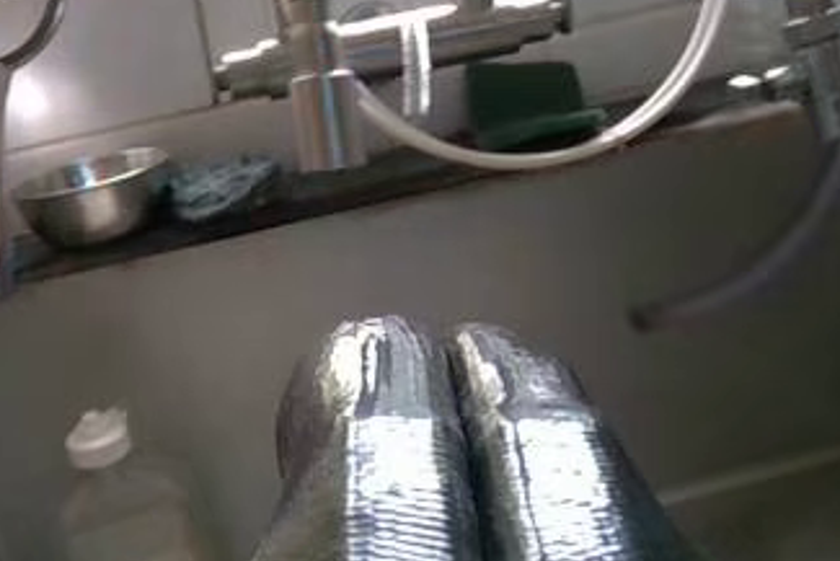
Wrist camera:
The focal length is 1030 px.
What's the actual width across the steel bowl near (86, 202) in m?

0.073

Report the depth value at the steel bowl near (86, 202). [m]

0.513

